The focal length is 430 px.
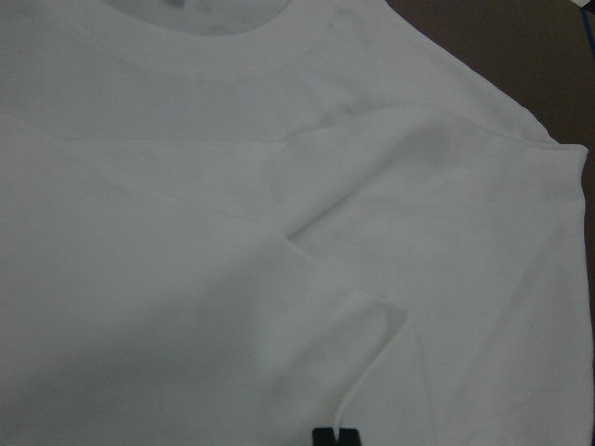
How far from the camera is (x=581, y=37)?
42.2 cm

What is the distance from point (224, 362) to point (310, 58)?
6.86 inches

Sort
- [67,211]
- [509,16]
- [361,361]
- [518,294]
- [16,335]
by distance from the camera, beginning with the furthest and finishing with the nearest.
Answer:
[509,16] > [518,294] > [361,361] > [67,211] > [16,335]

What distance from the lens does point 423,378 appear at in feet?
0.68

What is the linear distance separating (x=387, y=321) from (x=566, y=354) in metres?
0.11

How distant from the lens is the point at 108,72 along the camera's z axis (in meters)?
0.19

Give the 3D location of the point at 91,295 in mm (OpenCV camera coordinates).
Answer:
(-77, 28, 160)

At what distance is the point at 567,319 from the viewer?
9.74 inches

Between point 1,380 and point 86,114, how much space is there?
10.6 centimetres

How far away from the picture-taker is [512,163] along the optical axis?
0.30 metres

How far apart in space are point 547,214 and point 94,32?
0.941 feet

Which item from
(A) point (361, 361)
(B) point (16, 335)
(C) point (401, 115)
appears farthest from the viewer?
(C) point (401, 115)

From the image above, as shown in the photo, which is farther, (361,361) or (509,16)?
(509,16)

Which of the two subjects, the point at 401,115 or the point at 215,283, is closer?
the point at 215,283

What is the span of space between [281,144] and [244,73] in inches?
1.69

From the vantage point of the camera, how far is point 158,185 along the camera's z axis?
18.5 cm

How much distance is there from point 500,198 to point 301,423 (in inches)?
7.63

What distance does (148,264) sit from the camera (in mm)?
172

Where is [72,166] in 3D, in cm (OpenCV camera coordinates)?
(-9.1, -2.2, 17.2)

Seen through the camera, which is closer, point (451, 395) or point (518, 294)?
point (451, 395)

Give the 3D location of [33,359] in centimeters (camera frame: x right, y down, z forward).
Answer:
(-8.9, 4.7, 14.5)

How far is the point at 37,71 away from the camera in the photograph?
17.8cm

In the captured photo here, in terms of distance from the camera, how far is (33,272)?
0.15 metres
